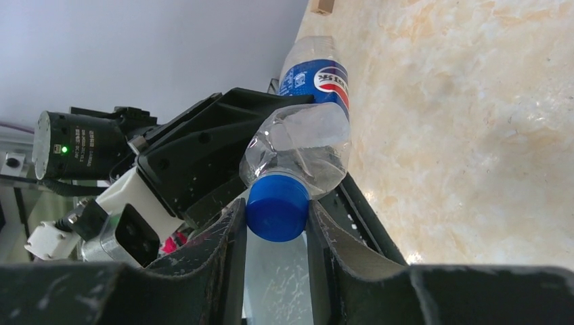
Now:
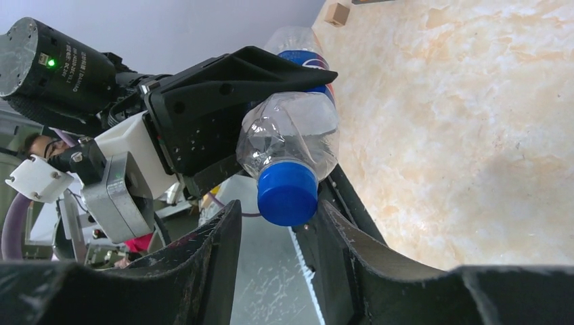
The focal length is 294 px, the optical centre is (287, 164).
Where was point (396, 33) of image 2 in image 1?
[380, 14]
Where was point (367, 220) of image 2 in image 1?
[370, 213]
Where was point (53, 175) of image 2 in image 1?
moved
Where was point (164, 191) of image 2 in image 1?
moved
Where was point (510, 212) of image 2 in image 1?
[507, 194]
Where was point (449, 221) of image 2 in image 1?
[447, 208]
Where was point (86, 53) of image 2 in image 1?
moved
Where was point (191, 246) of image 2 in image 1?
on the gripper
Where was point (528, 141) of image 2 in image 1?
[520, 114]
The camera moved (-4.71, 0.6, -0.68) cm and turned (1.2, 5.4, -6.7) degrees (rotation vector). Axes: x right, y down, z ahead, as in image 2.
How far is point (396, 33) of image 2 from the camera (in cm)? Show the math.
Same point in image 1: (380, 14)
Lens distortion: small
With the camera's turn undone = (380, 14) rotated by (-1.2, -5.4, 6.7) degrees = (365, 35)
Shift in x = 365 − 396 = -31 px
Pixels from centre = 365 − 287 = 78 px
Depth = (focal length × move right − pixels from centre × move ahead) / shift = (294 × (-4.71) − 78 × (-0.68)) / (-31) = (-1384.74 − (-53.04)) / (-31) = -1331.7 / (-31) = 43.0 cm
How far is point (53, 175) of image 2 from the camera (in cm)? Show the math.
Same point in image 1: it moved, so can't triangulate
Depth by eye ≈ 15.2 cm
